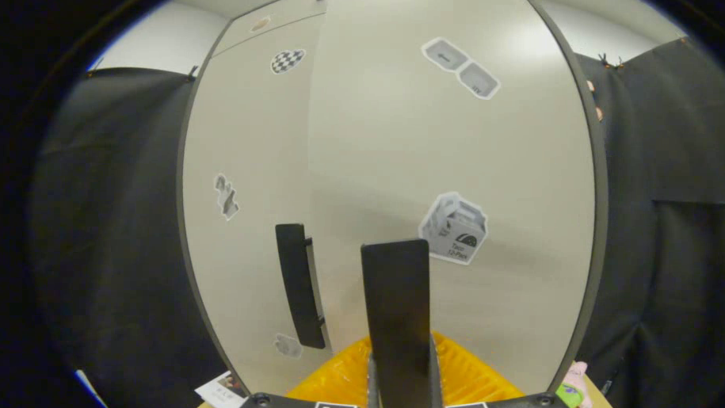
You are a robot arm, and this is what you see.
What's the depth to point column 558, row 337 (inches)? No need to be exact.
About 5 in
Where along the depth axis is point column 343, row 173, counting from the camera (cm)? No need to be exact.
About 15 cm
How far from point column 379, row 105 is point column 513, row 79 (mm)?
About 98 mm
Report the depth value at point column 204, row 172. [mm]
About 184 mm
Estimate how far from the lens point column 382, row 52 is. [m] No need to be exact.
About 0.15 m
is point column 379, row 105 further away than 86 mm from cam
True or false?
True
